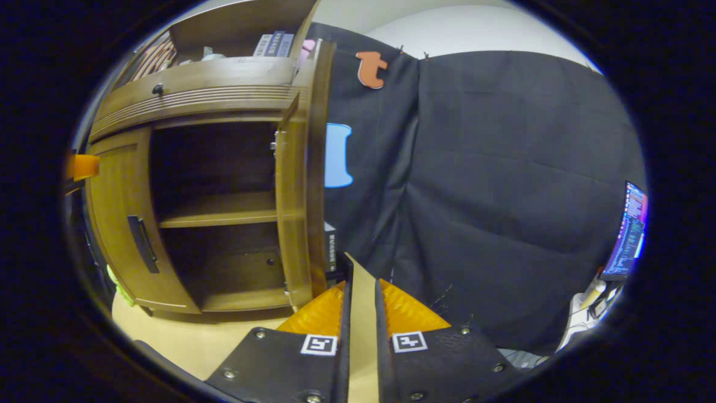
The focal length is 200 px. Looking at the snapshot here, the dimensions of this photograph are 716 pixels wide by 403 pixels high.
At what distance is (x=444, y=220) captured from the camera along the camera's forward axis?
0.822 meters

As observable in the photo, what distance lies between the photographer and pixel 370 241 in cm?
96.5

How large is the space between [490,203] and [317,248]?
2.551ft

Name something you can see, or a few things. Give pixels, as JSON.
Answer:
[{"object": "bright screen", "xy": [630, 227]}]

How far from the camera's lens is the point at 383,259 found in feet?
3.293

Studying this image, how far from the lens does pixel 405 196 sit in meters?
0.985

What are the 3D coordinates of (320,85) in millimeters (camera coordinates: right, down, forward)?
(-25, -86, 105)

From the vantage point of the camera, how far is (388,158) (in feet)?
3.077

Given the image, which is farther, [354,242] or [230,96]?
[354,242]

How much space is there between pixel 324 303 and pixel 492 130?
0.914 metres

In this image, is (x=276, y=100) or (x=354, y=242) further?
(x=354, y=242)

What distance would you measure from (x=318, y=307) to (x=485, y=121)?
0.950 meters

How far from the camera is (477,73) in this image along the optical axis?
65.5cm

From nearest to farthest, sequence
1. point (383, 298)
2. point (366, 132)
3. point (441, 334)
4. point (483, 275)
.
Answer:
point (441, 334), point (383, 298), point (483, 275), point (366, 132)

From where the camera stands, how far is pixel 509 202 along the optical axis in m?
0.605

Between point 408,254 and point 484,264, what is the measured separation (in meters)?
0.409

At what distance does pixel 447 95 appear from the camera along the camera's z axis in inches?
31.77

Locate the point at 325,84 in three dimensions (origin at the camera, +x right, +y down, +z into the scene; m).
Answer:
(-0.021, -0.087, 0.106)
